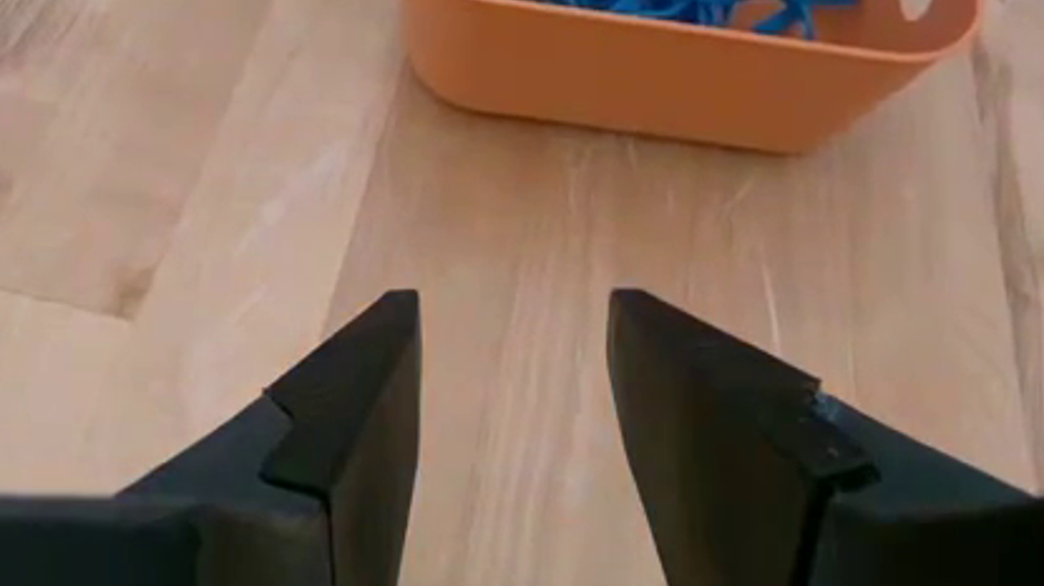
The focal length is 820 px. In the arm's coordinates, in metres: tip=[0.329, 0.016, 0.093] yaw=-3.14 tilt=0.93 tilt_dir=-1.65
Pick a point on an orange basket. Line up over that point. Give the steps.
Orange basket: at (723, 86)
Going straight down, the gripper lands at: (441, 506)
Gap right in the image ≈ 0.070 m
Gap up in the image ≈ 0.097 m
Image right, in the arm's axes = (cos(yaw), sin(yaw)) = (cos(-3.14), sin(-3.14)) = (-1.000, -0.002)
Image up, in the arm's axes = (-sin(yaw), cos(yaw)) = (0.002, -1.000)
Move = gap right · image right + gap up · image up = 0.070 · (-1.000, -0.002) + 0.097 · (0.002, -1.000) = (-0.070, -0.097) m
Goal = tip + move = (0.329, 0.016) + (-0.070, -0.097) = (0.259, -0.081) m
Length of the move = √((-0.070)² + (-0.097)²) = 0.120 m
Lined up to begin with (within 0.02 m)? 0.120 ≥ 0.02, so no
